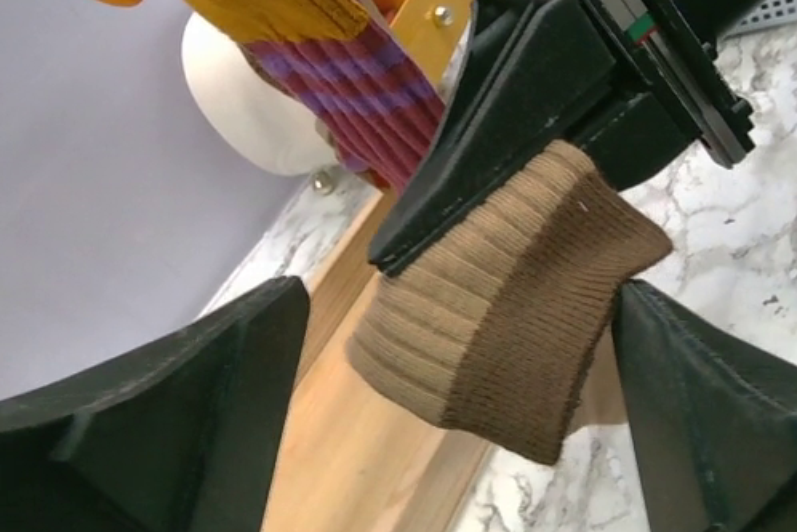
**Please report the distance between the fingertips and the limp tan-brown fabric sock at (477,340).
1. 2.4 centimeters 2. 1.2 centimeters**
2

